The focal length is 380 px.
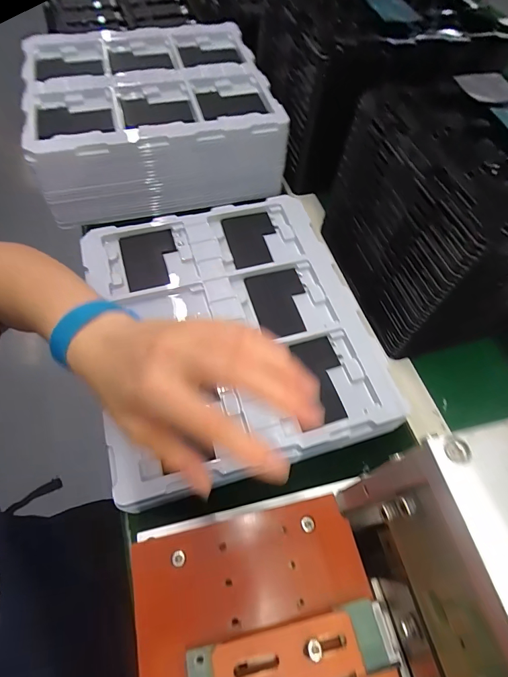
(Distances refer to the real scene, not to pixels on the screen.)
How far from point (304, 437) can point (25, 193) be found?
0.467 m

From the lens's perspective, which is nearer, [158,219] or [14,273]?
[14,273]

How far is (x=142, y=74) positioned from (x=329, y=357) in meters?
0.470

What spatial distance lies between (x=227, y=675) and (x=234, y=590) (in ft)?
0.130

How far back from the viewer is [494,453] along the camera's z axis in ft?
0.467

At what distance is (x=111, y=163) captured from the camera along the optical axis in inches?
17.79

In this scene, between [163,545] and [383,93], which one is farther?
[383,93]

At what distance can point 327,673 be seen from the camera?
20.2 centimetres

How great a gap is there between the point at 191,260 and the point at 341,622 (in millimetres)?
367

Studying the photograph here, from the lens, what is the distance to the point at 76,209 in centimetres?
49.5

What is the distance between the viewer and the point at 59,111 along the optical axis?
491 millimetres

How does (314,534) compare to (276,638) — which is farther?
(314,534)

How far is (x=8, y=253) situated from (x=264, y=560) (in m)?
0.324

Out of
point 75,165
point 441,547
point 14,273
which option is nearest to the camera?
point 441,547

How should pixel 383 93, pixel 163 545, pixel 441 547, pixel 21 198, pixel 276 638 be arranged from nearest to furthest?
1. pixel 441 547
2. pixel 276 638
3. pixel 163 545
4. pixel 383 93
5. pixel 21 198

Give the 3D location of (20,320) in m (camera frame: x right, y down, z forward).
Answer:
(-0.211, -0.016, 0.342)

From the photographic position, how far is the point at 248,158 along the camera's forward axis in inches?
19.63

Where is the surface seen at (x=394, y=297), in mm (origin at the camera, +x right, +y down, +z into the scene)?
(148, -43, 399)

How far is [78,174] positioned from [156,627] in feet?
1.511

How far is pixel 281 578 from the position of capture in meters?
0.236

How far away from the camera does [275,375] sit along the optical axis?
0.195 meters

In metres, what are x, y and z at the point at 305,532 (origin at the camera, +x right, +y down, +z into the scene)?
(0.033, 0.126, 0.246)

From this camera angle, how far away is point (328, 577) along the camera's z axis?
234 millimetres
